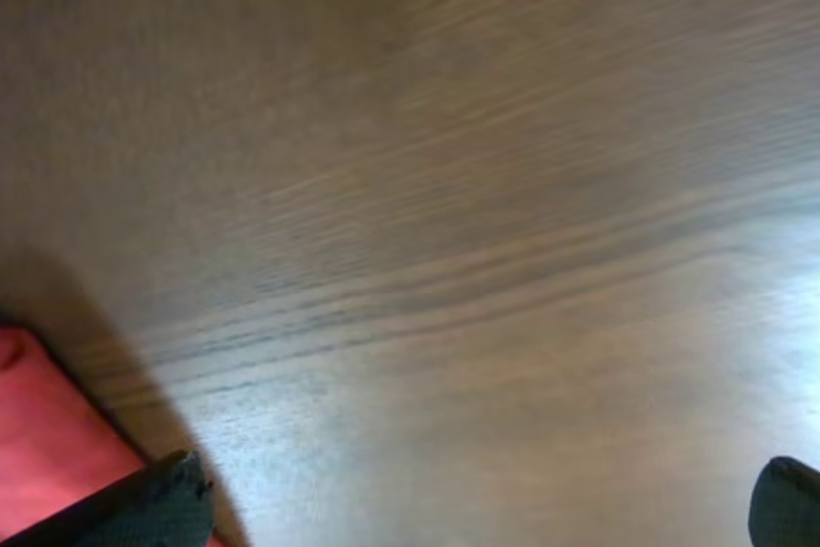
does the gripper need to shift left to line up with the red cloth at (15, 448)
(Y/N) Y
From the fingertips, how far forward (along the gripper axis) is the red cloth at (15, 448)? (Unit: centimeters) 11.4 cm ahead.
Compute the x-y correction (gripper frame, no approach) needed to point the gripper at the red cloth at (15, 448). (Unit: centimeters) The gripper should go 19.4 cm left and 9.6 cm down.
